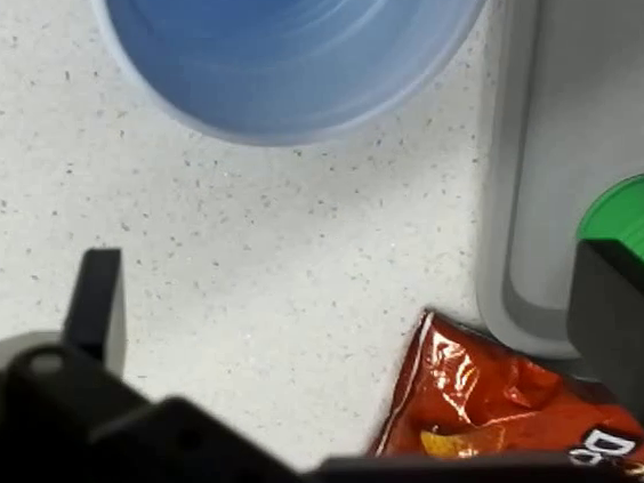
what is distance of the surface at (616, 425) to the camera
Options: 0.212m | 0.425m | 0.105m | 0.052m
0.425m
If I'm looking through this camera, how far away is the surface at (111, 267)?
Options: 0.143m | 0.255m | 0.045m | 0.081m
0.143m
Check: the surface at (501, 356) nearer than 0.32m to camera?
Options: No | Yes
No
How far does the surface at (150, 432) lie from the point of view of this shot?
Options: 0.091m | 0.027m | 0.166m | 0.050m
0.091m
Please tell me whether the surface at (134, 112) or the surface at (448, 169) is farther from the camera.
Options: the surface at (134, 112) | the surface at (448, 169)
the surface at (448, 169)
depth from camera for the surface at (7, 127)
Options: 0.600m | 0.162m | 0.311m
0.311m
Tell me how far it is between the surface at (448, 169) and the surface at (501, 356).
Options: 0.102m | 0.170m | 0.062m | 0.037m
0.102m
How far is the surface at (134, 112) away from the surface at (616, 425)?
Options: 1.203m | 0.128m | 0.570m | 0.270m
0.270m
